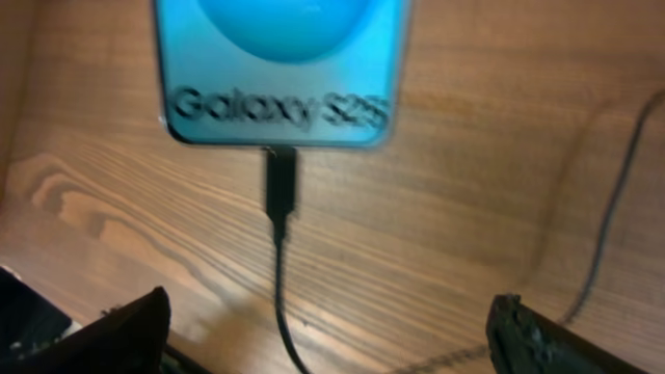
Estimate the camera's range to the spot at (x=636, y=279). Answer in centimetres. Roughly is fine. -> 24cm
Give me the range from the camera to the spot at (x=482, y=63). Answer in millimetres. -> 295mm
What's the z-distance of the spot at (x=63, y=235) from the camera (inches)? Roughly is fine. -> 22in
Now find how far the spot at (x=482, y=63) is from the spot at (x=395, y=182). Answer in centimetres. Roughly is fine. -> 13cm
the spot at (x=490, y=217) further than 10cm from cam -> yes
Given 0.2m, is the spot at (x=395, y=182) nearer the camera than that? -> no
